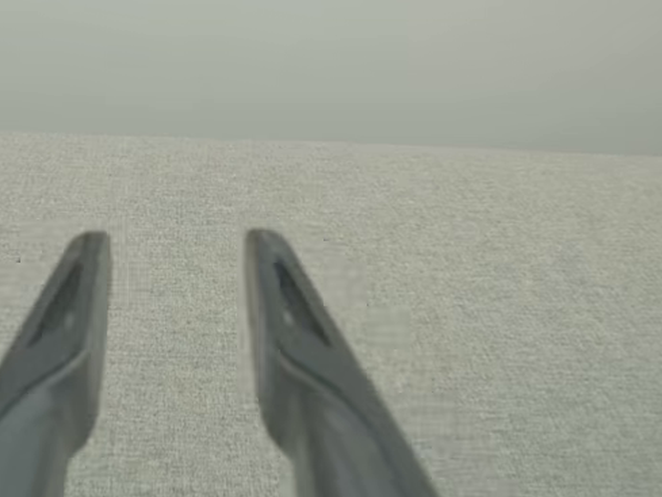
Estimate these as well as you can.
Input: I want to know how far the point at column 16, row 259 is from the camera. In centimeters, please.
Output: about 31.3 cm
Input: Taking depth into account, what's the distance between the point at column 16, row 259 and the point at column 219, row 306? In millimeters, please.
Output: about 108 mm
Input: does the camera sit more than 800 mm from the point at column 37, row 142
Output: no
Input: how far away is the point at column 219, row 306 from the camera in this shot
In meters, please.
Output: about 0.310 m
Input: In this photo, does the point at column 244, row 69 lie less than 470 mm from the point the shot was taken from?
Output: no
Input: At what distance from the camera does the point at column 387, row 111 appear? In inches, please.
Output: about 30.1 in
